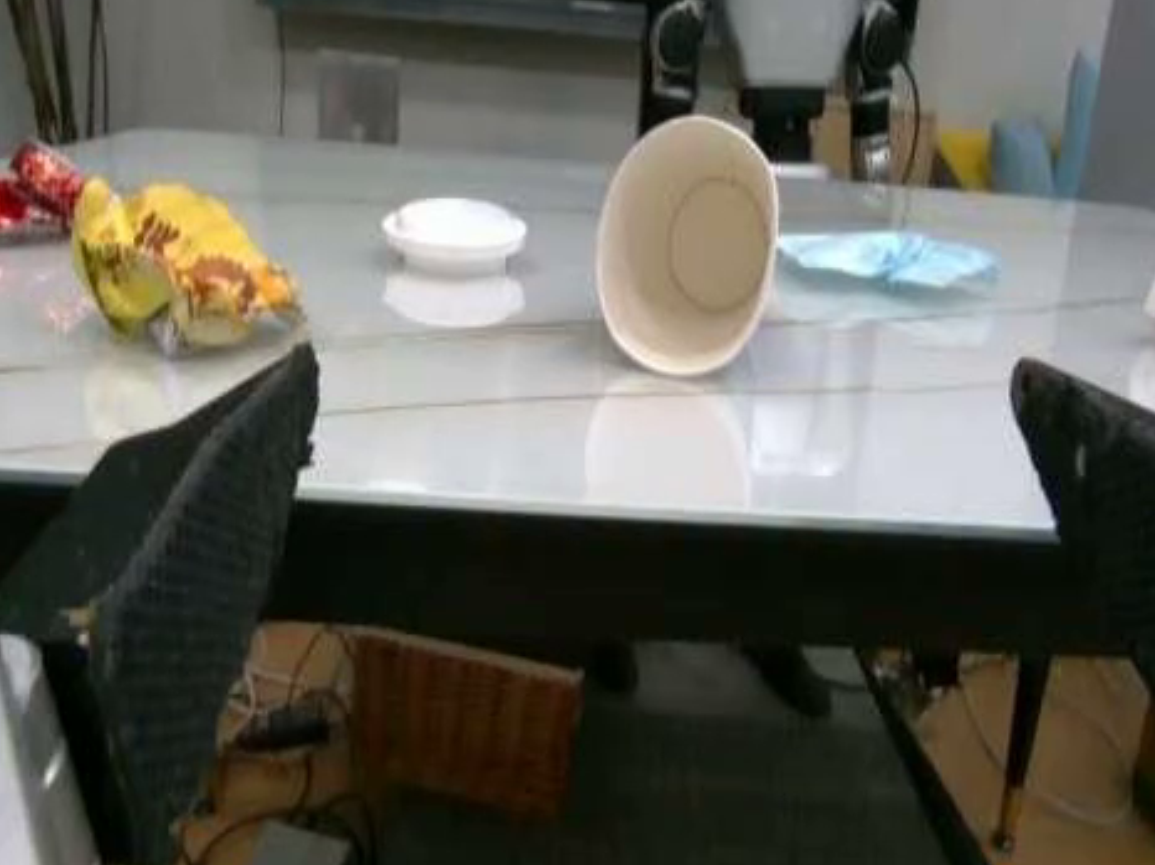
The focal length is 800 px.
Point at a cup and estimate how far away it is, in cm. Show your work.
Pixel: (687, 239)
Edge pixels: (597, 236), (772, 255)
Size in pixels = sqrt((772 - 597)^2 + (255 - 236)^2) = 176 px
Physical size ≈ 8.2 cm
Distance = focal length * physical size / size in pixels = 800 * 8.2 / 176 = 37.3 cm
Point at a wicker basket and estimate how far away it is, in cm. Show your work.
Pixel: (462, 722)
Edge pixels: (353, 701), (571, 748)
Size in pixels = sqrt((571 - 353)^2 + (748 - 701)^2) = 223 px
Physical size ≈ 29.3 cm
Distance = focal length * physical size / size in pixels = 800 * 29.3 / 223 = 105.1 cm
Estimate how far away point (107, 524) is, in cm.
7.9
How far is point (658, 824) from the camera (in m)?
1.089
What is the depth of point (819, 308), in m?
0.491
